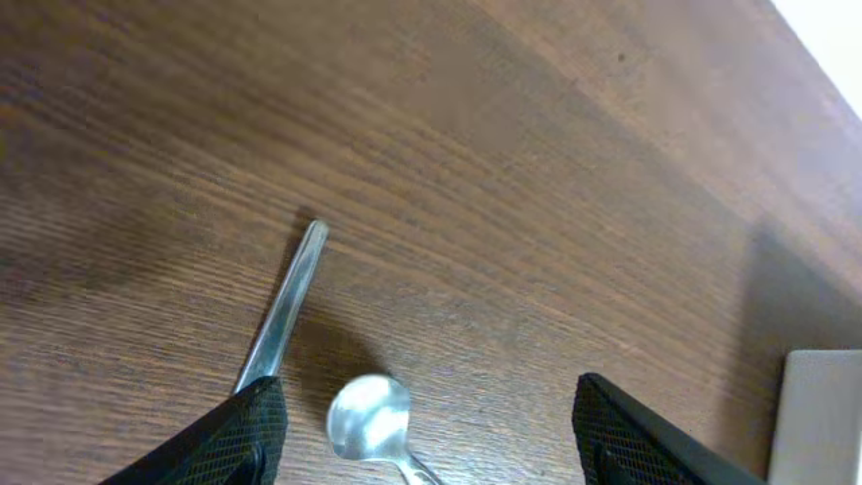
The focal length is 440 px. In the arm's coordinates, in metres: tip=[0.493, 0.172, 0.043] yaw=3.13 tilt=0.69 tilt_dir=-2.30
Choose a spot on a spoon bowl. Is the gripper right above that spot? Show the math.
Spoon bowl: pixel (371, 418)
Spot straight below the gripper: (352, 353)
Offset right in the picture ≈ 0.004 m
Offset up in the picture ≈ -0.020 m
Picture right, in the arm's axes = (cos(yaw), sin(yaw)) = (cos(3.13), sin(3.13)) = (-1.000, 0.012)
Picture up, in the arm's axes = (-sin(yaw), cos(yaw)) = (-0.012, -1.000)
Move = offset right × picture right + offset up × picture up = 0.004 × (-1.000, 0.012) + (-0.020) × (-0.012, -1.000) = (-0.004, 0.020) m
Goal = tip + move = (0.493, 0.172) + (-0.004, 0.020) = (0.489, 0.192) m
Distance to move = √((-0.004)² + 0.020²) = 0.02040 m
Lined up (within 0.02 m)? 0.02040 ≥ 0.02, so no
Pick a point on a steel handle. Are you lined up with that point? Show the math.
Steel handle: pixel (287, 309)
Spot straight below the gripper: (352, 353)
Offset right in the picture ≈ -0.021 m
Offset up in the picture ≈ 0.015 m
Picture right, in the arm's axes = (cos(yaw), sin(yaw)) = (cos(3.13), sin(3.13)) = (-1.000, 0.012)
Picture up, in the arm's axes = (-sin(yaw), cos(yaw)) = (-0.012, -1.000)
Move = offset right × picture right + offset up × picture up = -0.021 × (-1.000, 0.012) + 0.015 × (-0.012, -1.000) = (0.021, -0.015) m
Goal = tip + move = (0.493, 0.172) + (0.021, -0.015) = (0.514, 0.157) m
Distance to move = √(0.021² + (-0.015)²) = 0.026 m
Lined up (within 0.02 m)? 0.026 ≥ 0.02, so no
